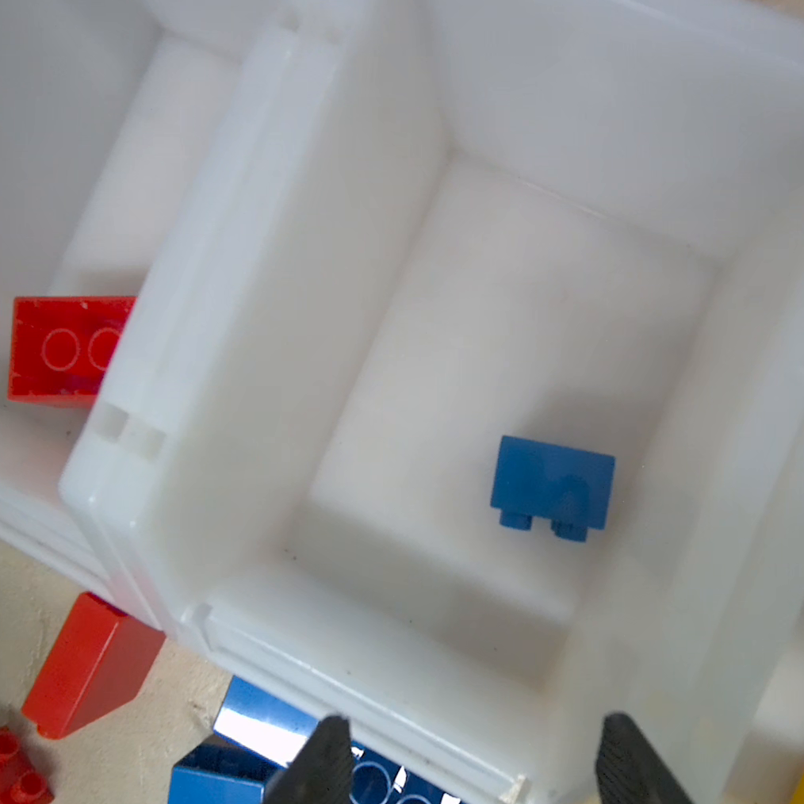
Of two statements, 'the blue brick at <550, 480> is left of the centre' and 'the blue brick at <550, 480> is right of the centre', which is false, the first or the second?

the first

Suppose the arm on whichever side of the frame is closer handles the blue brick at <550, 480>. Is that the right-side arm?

yes

